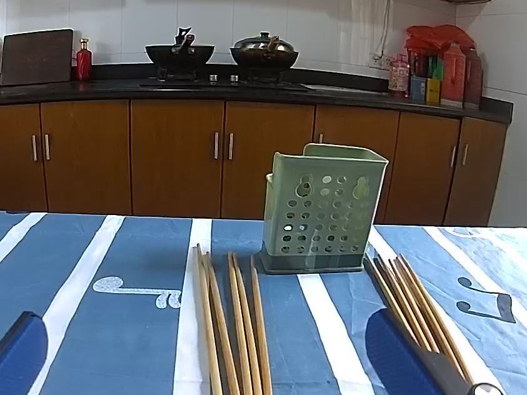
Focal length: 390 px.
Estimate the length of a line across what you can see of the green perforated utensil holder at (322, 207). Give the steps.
True size: about 15.3 cm
Opposite edges: (315, 272), (330, 144)
Apparent size = sqrt((330 - 315)^2 + (272 - 144)^2) = 129 px
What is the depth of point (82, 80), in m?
1.770
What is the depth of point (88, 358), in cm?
28.9
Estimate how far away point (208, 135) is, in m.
1.489
